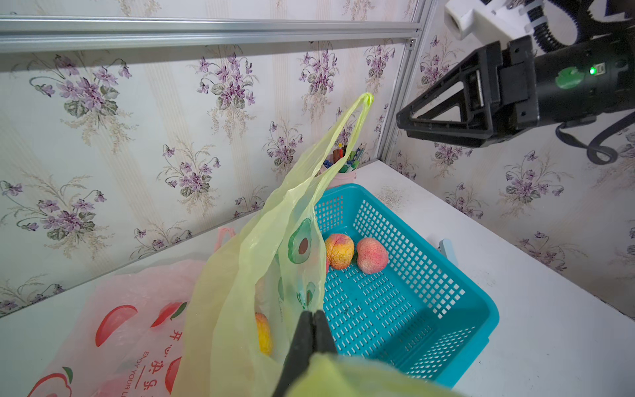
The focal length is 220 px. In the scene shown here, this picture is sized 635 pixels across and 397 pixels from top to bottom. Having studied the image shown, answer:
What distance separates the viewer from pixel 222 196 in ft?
1.801

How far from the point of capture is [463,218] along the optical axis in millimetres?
638

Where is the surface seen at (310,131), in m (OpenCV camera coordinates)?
(-0.009, -0.171, 0.635)

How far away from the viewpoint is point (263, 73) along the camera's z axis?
47.3 centimetres

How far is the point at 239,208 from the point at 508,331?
629 mm

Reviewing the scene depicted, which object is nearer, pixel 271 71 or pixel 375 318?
pixel 375 318

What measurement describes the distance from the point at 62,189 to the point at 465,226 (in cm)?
86.5

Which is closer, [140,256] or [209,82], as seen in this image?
[209,82]

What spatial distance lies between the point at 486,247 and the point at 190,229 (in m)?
0.732

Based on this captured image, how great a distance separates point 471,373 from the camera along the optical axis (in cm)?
36.4

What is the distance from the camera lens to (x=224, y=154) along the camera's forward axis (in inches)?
19.86

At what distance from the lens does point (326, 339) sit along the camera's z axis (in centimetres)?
7.6

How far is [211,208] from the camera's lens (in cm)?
54.5

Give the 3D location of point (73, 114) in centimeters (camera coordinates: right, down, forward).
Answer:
(-34.9, -11.1, 32.3)

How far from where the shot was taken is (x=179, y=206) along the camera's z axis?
49.1 centimetres

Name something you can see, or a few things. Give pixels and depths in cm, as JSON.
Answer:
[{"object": "pink printed bag", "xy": [120, 309], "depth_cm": 36.6}]

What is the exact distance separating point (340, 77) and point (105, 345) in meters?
0.699

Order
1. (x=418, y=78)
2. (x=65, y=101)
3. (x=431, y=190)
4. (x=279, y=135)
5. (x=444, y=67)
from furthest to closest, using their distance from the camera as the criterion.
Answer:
(x=431, y=190)
(x=418, y=78)
(x=444, y=67)
(x=279, y=135)
(x=65, y=101)
